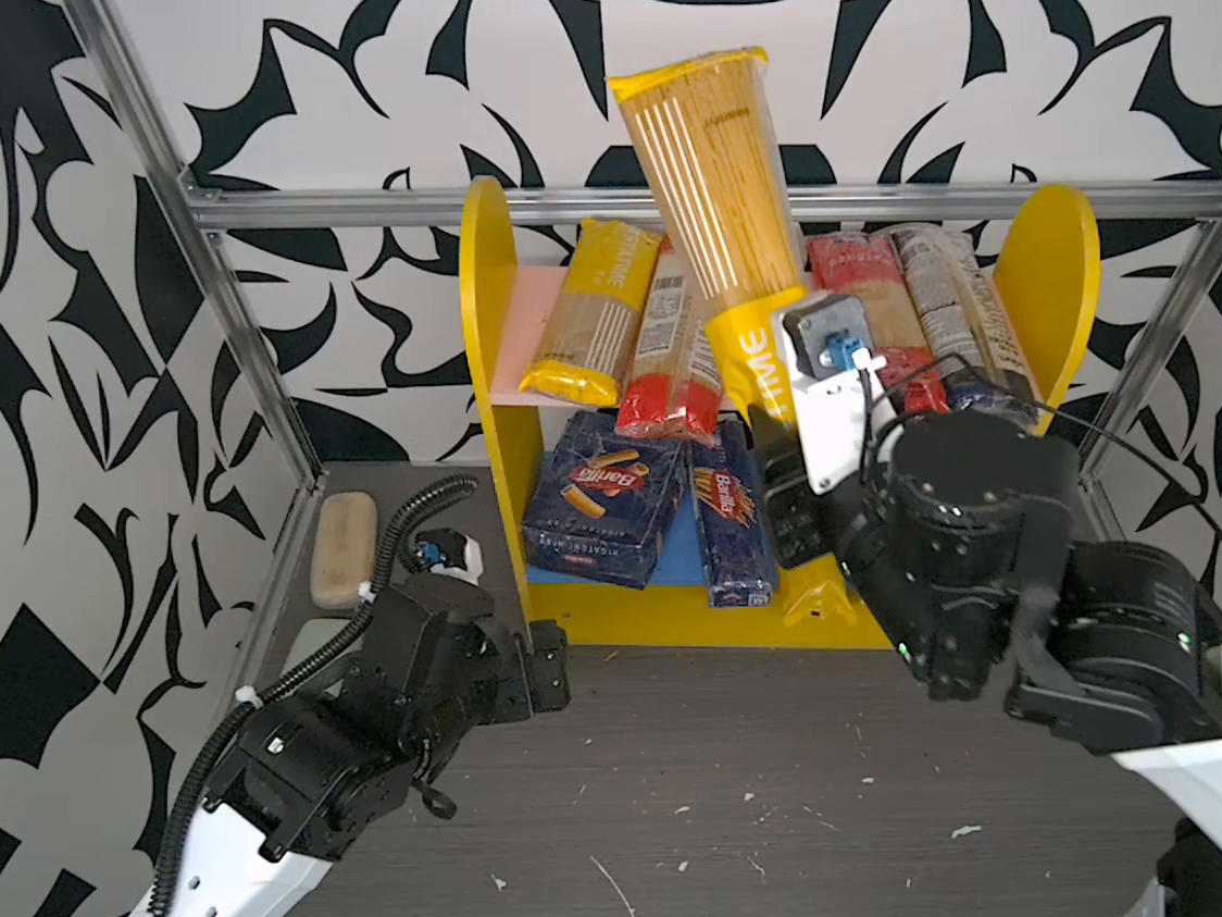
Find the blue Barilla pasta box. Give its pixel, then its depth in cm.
(599, 499), 91.3 cm
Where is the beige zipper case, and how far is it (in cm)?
(343, 534), 109.4 cm
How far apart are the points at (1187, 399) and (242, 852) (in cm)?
114.6
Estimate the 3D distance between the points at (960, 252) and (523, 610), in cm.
61.2
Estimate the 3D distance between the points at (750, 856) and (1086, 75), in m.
0.89
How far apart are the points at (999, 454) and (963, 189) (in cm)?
78.4
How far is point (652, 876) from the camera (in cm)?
85.4
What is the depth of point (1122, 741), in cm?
33.2
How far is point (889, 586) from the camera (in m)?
0.37
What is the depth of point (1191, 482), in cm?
103.8
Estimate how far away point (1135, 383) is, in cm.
113.3
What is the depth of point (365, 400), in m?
1.20
